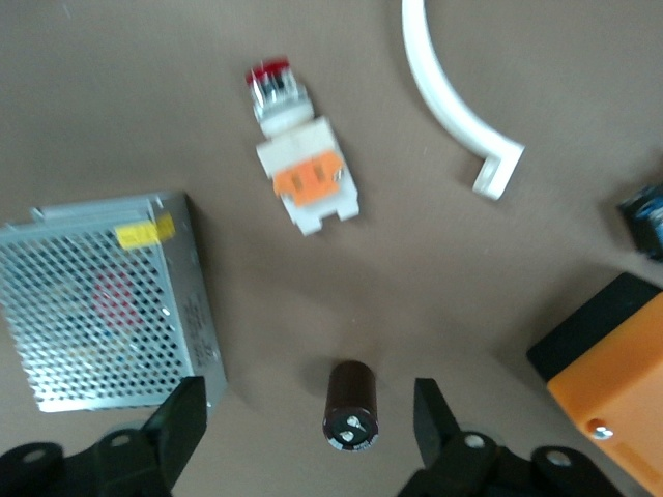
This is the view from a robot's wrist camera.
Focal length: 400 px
how long is the capacitor actually, not in the image
I need it in centimetres. A rough figure will do. Don't use digits. five centimetres
need width of the capacitor
I need it in centimetres. A rough figure will do. Don't use digits. three centimetres
What distance is the capacitor from the camera at? I need it in centimetres. A rough figure will do. Don't use digits. twenty centimetres
